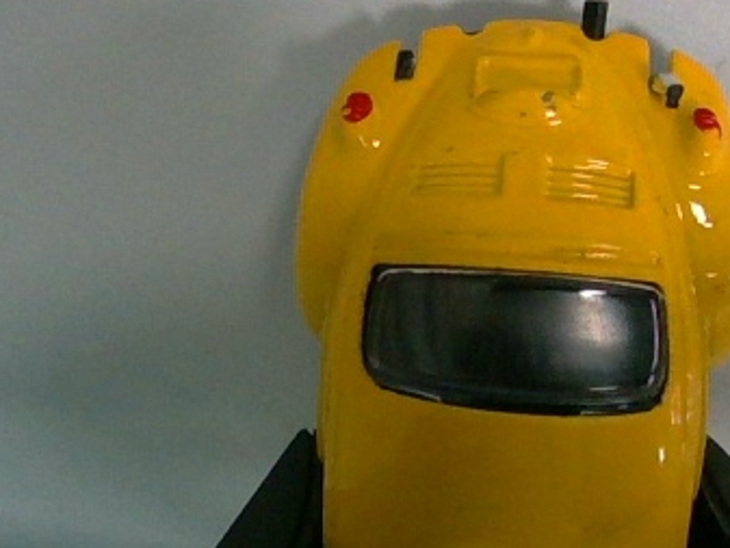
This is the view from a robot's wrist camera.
Q1. I need the actual distance from the spot at pixel (349, 202) to the spot at pixel (380, 291), not the on-screen one. I need it in centimeters. Return JSON.
A1. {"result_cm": 1.1}

Q2. The spot at pixel (304, 202) vs the spot at pixel (200, 211), which is nearer the lens? Return JSON.
A2. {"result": "spot at pixel (304, 202)"}

Q3. How far away does the spot at pixel (380, 291) sit from the point where this was shot? I need it in centimeters. Return JSON.
A3. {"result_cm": 7.5}

Q4. What's the distance from my viewpoint to the spot at pixel (375, 18)? I need it in centimeters. Return JSON.
A4. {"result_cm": 9.4}

Q5. Say whether the spot at pixel (40, 59) is located less than 20 cm from the camera that shot this. Return JSON.
A5. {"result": true}

